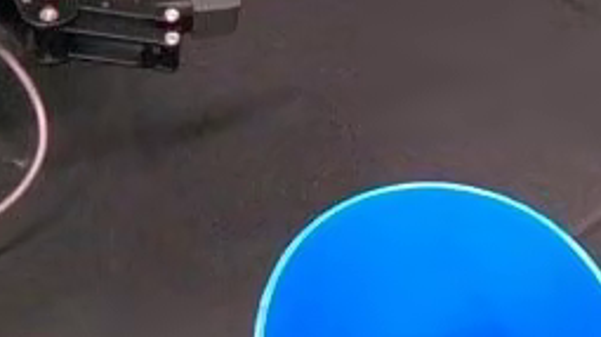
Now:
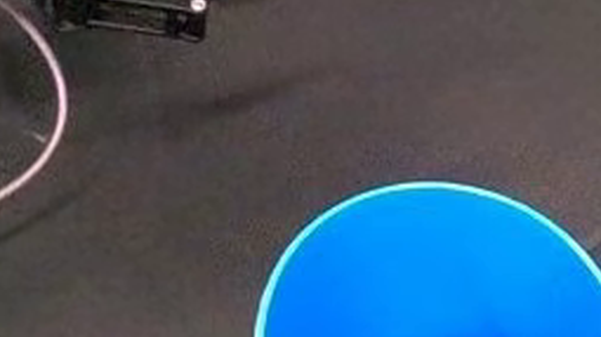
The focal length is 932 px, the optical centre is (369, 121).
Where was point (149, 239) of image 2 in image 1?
[127, 258]
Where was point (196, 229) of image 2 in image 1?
[172, 248]
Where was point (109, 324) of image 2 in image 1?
out of view
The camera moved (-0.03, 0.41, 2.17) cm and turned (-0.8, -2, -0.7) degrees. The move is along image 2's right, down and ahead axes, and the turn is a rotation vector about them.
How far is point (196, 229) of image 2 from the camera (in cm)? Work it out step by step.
In image 1: (172, 248)
Lens distortion: small
Corrected for the turn = (172, 248) rotated by (0.8, 2, 0.7) degrees = (205, 232)
Disparity in x = 205 − 196 = 9 px, too small to triangulate
Depth by eye ≈ 37.0 cm
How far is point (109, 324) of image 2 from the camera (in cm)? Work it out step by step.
In image 1: out of view, so can't triangulate
Depth by eye ≈ 33.6 cm
